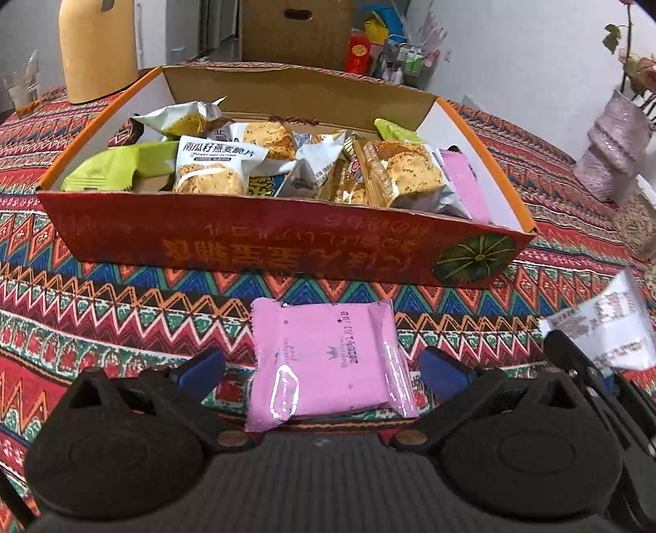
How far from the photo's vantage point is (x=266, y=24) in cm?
73.5

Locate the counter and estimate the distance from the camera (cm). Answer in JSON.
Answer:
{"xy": [123, 295], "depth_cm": 16.8}

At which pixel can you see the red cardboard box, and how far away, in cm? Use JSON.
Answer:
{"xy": [263, 250], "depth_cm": 17.1}

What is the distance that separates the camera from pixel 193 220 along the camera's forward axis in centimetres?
14.6

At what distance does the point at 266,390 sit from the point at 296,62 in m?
1.07

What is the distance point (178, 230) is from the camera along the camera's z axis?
152 mm

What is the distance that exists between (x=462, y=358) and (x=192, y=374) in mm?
165

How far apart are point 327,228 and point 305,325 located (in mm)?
51

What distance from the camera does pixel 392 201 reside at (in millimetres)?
160

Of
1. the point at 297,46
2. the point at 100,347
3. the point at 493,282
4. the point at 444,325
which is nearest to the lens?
the point at 100,347

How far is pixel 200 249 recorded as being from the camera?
0.551ft

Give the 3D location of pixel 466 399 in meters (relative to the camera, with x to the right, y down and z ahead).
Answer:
(0.040, 0.035, 0.074)

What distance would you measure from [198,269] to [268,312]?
0.211 ft

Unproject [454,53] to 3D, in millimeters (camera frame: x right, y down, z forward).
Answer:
(725, -1223, 1261)

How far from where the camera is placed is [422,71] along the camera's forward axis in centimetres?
155.9

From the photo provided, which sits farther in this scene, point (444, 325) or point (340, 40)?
point (340, 40)

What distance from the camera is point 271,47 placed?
802 mm

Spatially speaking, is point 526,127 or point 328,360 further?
point 526,127

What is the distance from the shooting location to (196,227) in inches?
5.95
